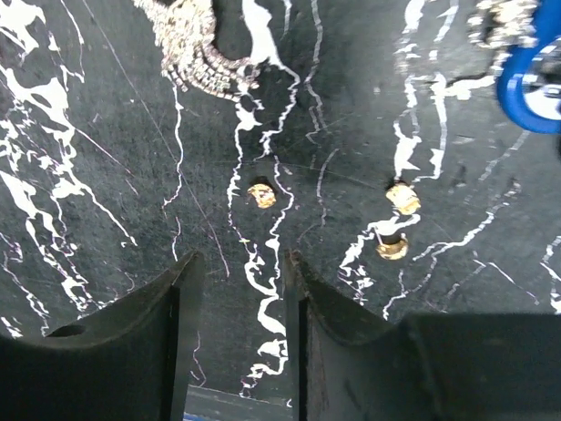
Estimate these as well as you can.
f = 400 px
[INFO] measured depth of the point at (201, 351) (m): 0.283
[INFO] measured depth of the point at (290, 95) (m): 0.153
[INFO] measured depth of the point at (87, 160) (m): 0.188
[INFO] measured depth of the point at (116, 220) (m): 0.211
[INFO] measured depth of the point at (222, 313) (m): 0.249
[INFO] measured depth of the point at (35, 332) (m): 0.306
